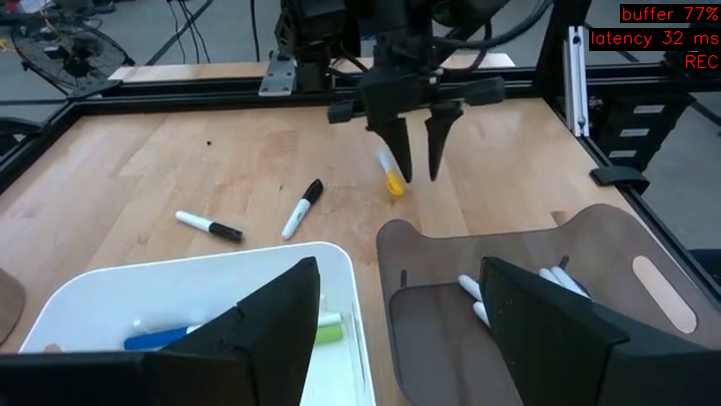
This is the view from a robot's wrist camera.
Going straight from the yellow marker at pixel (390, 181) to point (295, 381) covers 35.2 cm.
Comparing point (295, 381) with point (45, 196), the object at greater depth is point (45, 196).
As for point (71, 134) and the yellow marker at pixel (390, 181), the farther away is point (71, 134).
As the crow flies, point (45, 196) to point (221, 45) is 273.5 cm.
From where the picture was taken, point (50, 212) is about 40.5 cm away.
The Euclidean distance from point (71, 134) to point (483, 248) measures 58.2 cm.
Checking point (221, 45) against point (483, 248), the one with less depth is point (483, 248).
